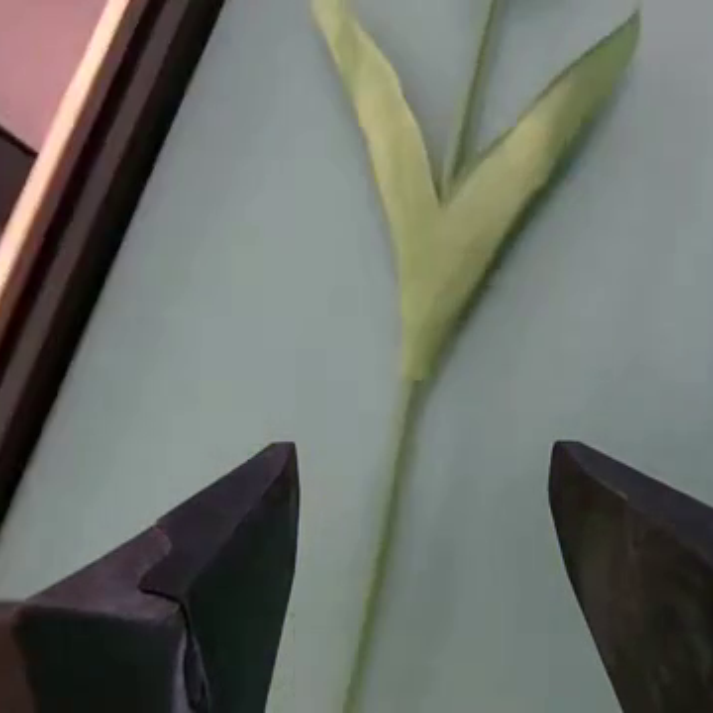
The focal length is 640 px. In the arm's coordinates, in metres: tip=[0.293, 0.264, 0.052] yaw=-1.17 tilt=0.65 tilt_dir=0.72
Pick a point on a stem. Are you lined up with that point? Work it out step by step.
Stem: at (408, 403)
Spot straight below the gripper: (456, 493)
Error right in the image ≈ -0.010 m
Error up in the image ≈ 0.023 m
Image right, in the arm's axes = (cos(yaw), sin(yaw)) = (cos(-1.17), sin(-1.17)) = (0.390, -0.921)
Image up, in the arm's axes = (-sin(yaw), cos(yaw)) = (0.921, 0.390)
Move = error right * image right + error up * image up = -0.010 * (0.390, -0.921) + 0.023 * (0.921, 0.390) = (0.017, 0.018) m
Target = tip + move = (0.293, 0.264) + (0.017, 0.018) = (0.310, 0.282) m
Distance to move = sqrt(0.017^2 + 0.018^2) = 0.025 m
Lined up (within 0.02 m)? 0.025 >= 0.02, so no
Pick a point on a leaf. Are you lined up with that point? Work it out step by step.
Leaf: at (452, 228)
Spot straight below the gripper: (456, 493)
Error right in the image ≈ 0.004 m
Error up in the image ≈ 0.061 m
Image right, in the arm's axes = (cos(yaw), sin(yaw)) = (cos(-1.17), sin(-1.17)) = (0.390, -0.921)
Image up, in the arm's axes = (-sin(yaw), cos(yaw)) = (0.921, 0.390)
Move = error right * image right + error up * image up = 0.004 * (0.390, -0.921) + 0.061 * (0.921, 0.390) = (0.058, 0.020) m
Target = tip + move = (0.293, 0.264) + (0.058, 0.020) = (0.351, 0.284) m
Distance to move = sqrt(0.058^2 + 0.020^2) = 0.061 m
Lined up (within 0.02 m)? 0.061 >= 0.02, so no
